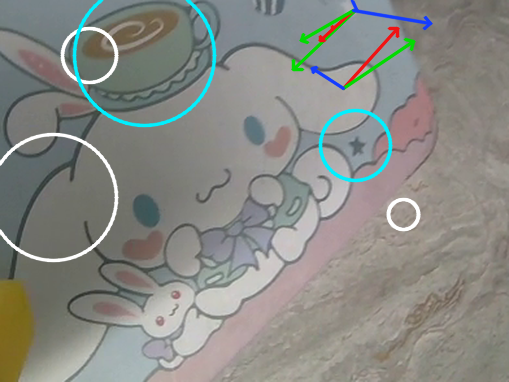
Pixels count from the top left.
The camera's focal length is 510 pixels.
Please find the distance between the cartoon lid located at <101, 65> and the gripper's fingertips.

6.0 cm

